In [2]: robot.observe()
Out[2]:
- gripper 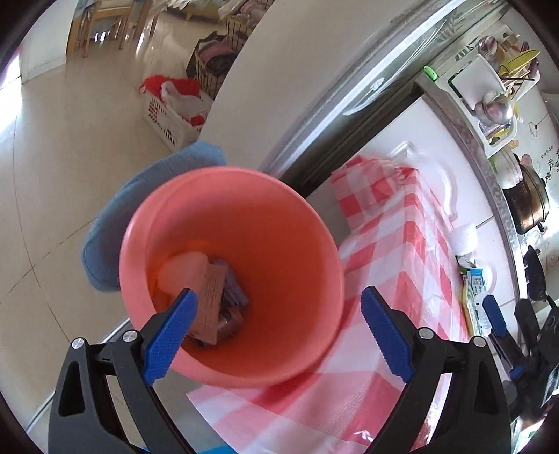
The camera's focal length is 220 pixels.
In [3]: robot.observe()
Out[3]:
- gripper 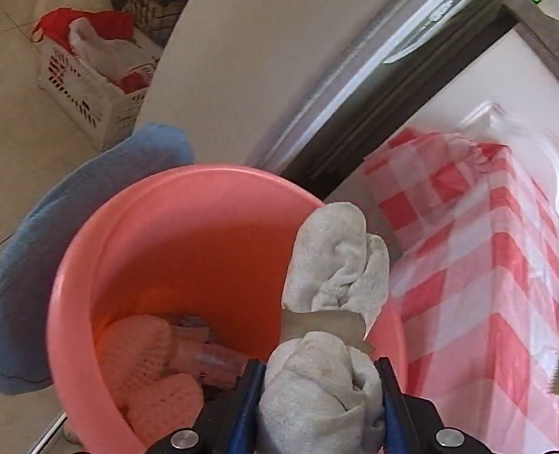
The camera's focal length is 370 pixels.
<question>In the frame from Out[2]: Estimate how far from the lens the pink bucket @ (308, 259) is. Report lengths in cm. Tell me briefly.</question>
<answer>Around 27.3 cm.</answer>
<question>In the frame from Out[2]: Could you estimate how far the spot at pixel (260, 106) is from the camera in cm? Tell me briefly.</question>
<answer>33.3 cm or so.</answer>
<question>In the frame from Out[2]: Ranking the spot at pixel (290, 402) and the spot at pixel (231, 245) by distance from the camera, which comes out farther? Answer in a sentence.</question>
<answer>It would be the spot at pixel (231, 245).</answer>
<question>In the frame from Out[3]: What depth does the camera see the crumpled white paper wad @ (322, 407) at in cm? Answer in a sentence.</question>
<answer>The crumpled white paper wad @ (322, 407) sits about 8.6 cm away.</answer>
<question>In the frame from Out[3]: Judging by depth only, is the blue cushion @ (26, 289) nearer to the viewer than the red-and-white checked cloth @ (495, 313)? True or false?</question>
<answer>True.</answer>
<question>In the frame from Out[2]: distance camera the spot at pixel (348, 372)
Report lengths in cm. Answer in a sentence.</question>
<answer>The spot at pixel (348, 372) sits about 13.2 cm away.</answer>
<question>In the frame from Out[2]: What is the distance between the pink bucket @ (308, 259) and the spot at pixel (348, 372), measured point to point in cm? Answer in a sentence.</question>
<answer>That's roughly 15.9 cm.</answer>
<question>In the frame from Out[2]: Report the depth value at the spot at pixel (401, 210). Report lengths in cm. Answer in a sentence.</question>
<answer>Its depth is about 32.0 cm.</answer>
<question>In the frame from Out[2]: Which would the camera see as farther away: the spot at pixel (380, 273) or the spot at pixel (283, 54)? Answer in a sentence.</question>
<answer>The spot at pixel (283, 54), it's more distant.</answer>
